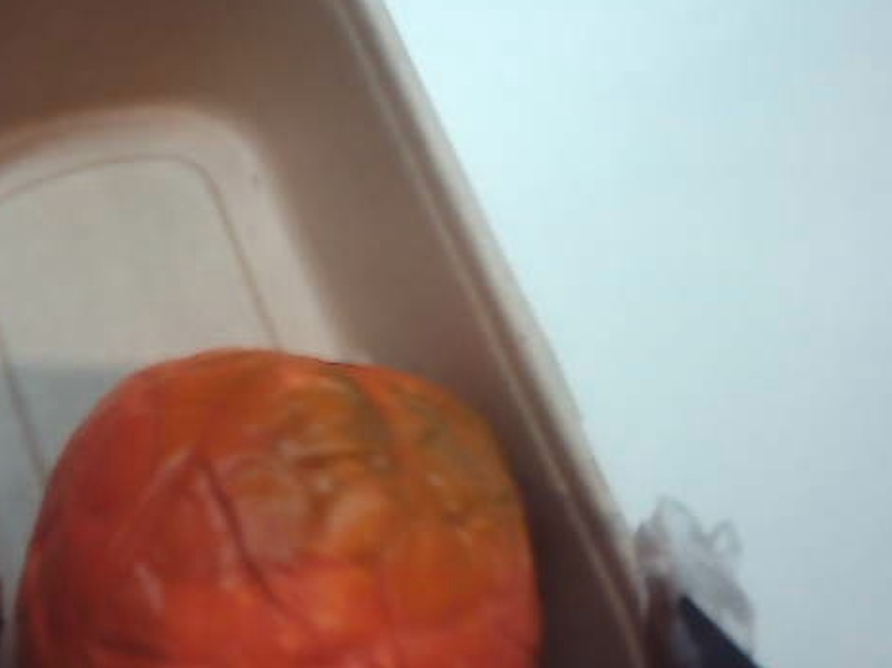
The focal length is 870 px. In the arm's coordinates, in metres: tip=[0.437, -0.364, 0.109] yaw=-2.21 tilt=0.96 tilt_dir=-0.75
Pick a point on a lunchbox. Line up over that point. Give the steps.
Lunchbox: pixel (476, 275)
Where the gripper would land: (310, 606)
Offset right in the image: about 0.026 m
Offset up in the image: about 0.053 m
Image right, in the arm's axes = (cos(yaw), sin(yaw)) = (cos(-2.21), sin(-2.21)) = (-0.597, -0.803)
Image up, in the arm's axes = (-sin(yaw), cos(yaw)) = (0.803, -0.597)
Move = offset right * image right + offset up * image up = 0.026 * (-0.597, -0.803) + 0.053 * (0.803, -0.597) = (0.027, -0.053) m
Target = tip + move = (0.437, -0.364) + (0.027, -0.053) = (0.464, -0.417) m
Length of the move = sqrt(0.027^2 + (-0.053)^2) = 0.059 m
Lined up before moving (within 0.02 m)? 0.059 >= 0.02, so no
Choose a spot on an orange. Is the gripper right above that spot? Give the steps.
Orange: pixel (279, 534)
Where the gripper would land: (310, 606)
Offset right in the image: about -0.005 m
Offset up in the image: about 0.006 m
Image right, in the arm's axes = (cos(yaw), sin(yaw)) = (cos(-2.21), sin(-2.21)) = (-0.597, -0.803)
Image up, in the arm's axes = (-sin(yaw), cos(yaw)) = (0.803, -0.597)
Move = offset right * image right + offset up * image up = -0.005 * (-0.597, -0.803) + 0.006 * (0.803, -0.597) = (0.008, 0.000) m
Target = tip + move = (0.437, -0.364) + (0.008, 0.000) = (0.445, -0.364) m
Length of the move = sqrt(0.008^2 + 0.000^2) = 0.008 m
Lined up (within 0.02 m)? 0.008 < 0.02, so yes
